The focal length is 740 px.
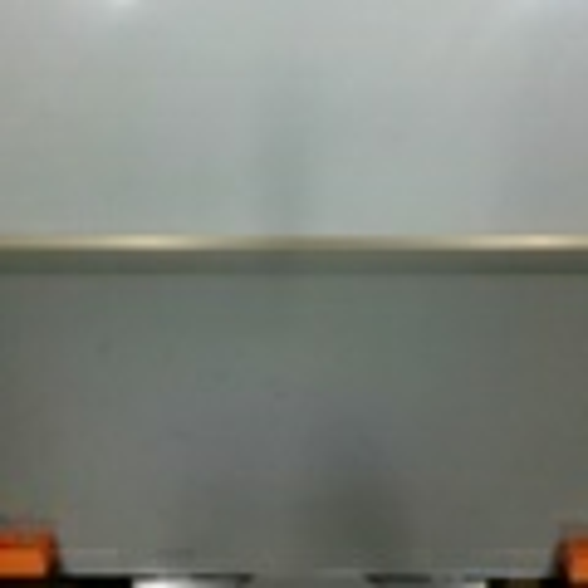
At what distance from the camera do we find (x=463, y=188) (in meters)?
0.30

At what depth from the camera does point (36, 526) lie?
38.2cm

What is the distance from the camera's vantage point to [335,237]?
31.1 centimetres

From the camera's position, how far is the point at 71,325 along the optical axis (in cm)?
33.6

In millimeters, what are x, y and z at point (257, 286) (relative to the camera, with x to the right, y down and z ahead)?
(-27, -13, 328)

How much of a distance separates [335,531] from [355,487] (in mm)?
29

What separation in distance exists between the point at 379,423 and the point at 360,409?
13 mm

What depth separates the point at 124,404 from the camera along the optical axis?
352 mm

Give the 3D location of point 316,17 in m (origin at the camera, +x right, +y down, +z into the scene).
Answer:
(-0.001, -0.111, 0.276)

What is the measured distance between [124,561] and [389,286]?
7.98 inches

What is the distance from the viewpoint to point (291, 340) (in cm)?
33.9

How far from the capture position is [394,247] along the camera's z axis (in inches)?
12.32

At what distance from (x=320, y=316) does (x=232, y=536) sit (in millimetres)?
133

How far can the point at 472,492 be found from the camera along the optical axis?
0.37 m

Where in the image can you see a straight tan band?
(296, 242)
